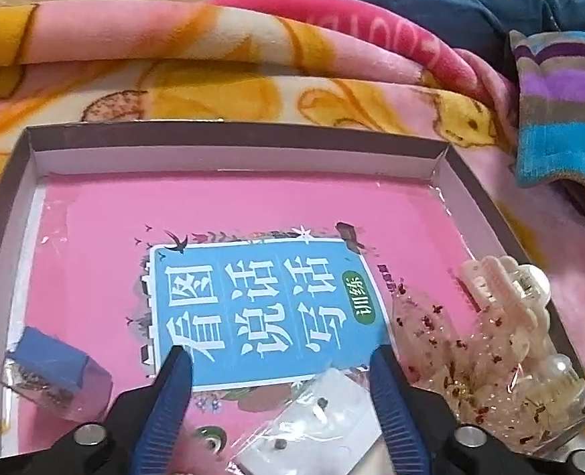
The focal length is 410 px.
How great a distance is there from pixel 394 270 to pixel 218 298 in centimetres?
11.0

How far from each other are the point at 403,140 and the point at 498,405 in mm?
199

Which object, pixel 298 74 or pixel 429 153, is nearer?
pixel 429 153

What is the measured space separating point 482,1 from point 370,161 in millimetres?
340

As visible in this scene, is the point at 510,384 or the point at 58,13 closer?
the point at 510,384

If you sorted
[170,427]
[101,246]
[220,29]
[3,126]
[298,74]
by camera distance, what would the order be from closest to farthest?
[170,427]
[101,246]
[3,126]
[220,29]
[298,74]

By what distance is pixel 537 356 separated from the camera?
0.633ft

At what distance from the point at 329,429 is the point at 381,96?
31.4 cm

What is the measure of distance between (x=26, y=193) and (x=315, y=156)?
0.635 ft

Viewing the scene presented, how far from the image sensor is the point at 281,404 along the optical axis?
0.179m

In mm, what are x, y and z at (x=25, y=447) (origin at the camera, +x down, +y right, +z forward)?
(90, -115, 134)

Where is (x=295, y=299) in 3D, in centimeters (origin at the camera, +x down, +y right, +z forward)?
(3.2, 0.1, 21.6)

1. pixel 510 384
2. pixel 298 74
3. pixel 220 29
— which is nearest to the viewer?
pixel 510 384

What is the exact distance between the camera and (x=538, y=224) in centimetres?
32.2

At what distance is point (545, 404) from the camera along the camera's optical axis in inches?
6.36

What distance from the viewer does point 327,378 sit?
0.610ft

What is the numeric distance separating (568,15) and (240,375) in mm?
642

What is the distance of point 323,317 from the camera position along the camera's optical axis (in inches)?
8.39

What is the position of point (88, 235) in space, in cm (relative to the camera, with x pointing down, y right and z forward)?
(-0.2, -11.5, 21.4)

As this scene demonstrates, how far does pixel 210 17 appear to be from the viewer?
31.8 centimetres

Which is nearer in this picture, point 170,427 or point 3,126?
point 170,427

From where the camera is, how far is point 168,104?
314 mm

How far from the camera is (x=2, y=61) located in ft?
0.849
